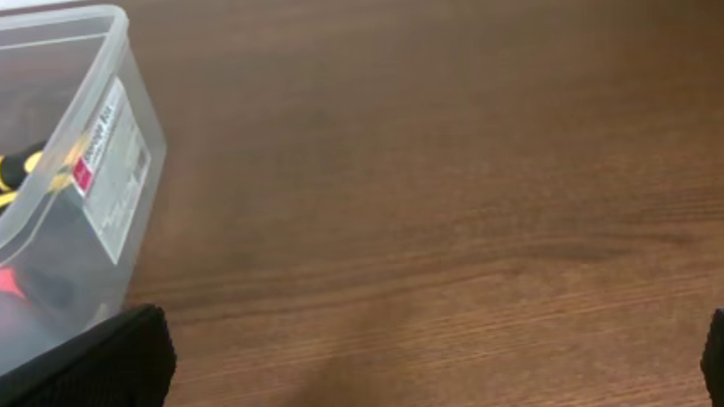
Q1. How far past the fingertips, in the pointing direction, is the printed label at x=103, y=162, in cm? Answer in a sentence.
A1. Projected onto the approach axis, the distance from the fingertips to the printed label at x=103, y=162 comes to 16.0 cm.

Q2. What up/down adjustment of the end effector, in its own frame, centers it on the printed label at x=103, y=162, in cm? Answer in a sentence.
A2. The up/down offset of the printed label at x=103, y=162 from the tool axis, in the gripper's own frame, is 5.1 cm down.

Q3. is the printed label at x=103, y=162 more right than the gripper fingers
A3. no

